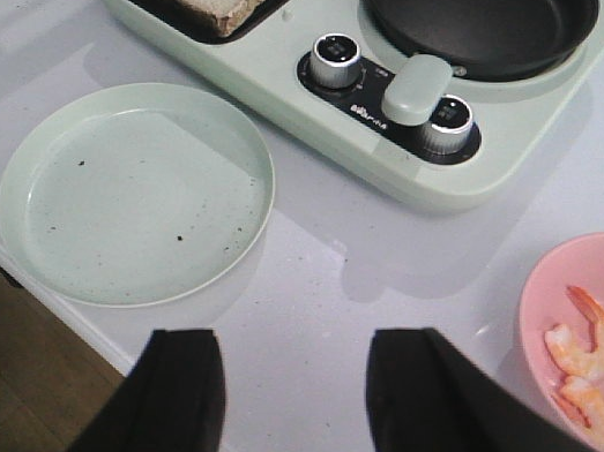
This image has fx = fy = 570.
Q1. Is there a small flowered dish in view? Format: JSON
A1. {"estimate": false}

